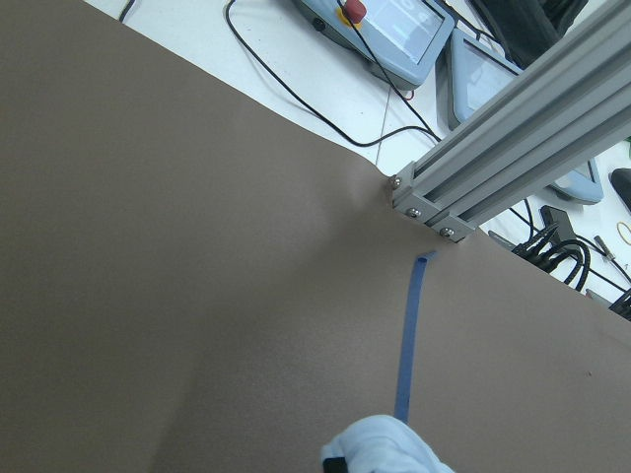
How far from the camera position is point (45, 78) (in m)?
0.252

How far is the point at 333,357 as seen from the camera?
262 mm

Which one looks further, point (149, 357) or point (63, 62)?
point (63, 62)

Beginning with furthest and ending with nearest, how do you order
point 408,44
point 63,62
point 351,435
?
point 408,44 → point 63,62 → point 351,435

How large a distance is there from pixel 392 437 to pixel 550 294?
30.0cm

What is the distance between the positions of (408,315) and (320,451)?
109mm

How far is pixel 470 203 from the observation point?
1.047 ft

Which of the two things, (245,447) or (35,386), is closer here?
(35,386)

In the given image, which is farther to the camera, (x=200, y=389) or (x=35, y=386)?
(x=200, y=389)

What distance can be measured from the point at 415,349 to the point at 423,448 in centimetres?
13.1

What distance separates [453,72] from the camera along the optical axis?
2.173 ft

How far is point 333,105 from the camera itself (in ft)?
1.753

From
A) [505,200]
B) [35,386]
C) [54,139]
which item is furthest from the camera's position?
[505,200]

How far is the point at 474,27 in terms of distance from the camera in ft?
2.778

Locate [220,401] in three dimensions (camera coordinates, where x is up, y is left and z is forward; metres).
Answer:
(-0.078, 0.046, 0.221)

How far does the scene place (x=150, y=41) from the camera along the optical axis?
0.300m

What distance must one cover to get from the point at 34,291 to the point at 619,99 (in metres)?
0.301

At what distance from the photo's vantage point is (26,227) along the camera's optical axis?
213 millimetres

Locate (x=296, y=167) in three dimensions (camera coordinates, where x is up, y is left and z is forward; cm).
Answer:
(4.9, 1.3, 31.4)

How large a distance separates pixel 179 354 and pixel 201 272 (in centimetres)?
4.5

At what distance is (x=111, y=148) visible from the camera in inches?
9.94

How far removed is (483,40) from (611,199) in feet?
1.188

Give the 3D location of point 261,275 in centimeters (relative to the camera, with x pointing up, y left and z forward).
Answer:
(-2.1, 3.1, 26.3)
